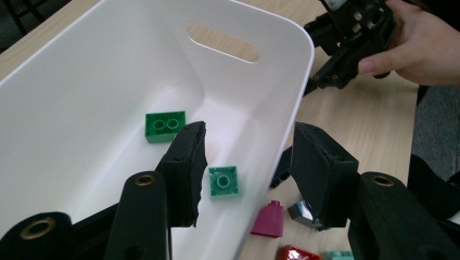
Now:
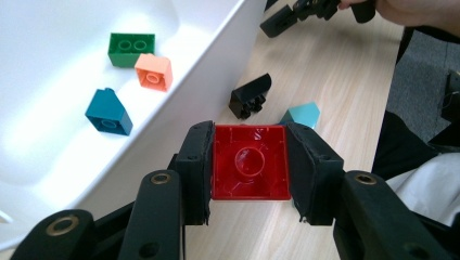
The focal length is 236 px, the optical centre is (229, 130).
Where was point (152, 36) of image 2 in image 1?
[182, 113]
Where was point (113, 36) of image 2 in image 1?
[148, 117]
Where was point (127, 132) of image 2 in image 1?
hidden
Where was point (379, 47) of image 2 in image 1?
[396, 97]
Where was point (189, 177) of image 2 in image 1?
on the gripper
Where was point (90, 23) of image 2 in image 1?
[128, 108]
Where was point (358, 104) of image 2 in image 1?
[382, 162]
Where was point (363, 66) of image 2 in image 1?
[383, 120]
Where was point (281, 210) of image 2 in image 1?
out of view
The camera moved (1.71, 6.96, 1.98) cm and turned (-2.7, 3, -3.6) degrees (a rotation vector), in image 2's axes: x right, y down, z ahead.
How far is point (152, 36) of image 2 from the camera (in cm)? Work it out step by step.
In image 1: (182, 113)
Lens distortion: small
Corrected for the turn = (182, 113) rotated by (2.7, -3, 3.6) degrees = (170, 98)
Parallax in y = 98 - 36 = 62 px
Pixels from centre = 98 - 130 = -32 px
Depth = (focal length * move down - pixels from centre * move ahead) / parallax = (236 * 6.96 - (-32) * 1.98) / 62 = (1642.56 - (-63.36)) / 62 = 1705.92 / 62 = 27.5 cm
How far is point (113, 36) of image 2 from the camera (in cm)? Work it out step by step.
In image 1: (148, 117)
Lens distortion: small
Corrected for the turn = (148, 117) rotated by (2.7, -3, 3.6) degrees = (135, 100)
Parallax in y = 100 - 36 = 64 px
Pixels from centre = 100 - 130 = -30 px
Depth = (focal length * move down - pixels from centre * move ahead) / parallax = (236 * 6.96 - (-30) * 1.98) / 64 = (1642.56 - (-59.4)) / 64 = 1701.96 / 64 = 26.6 cm
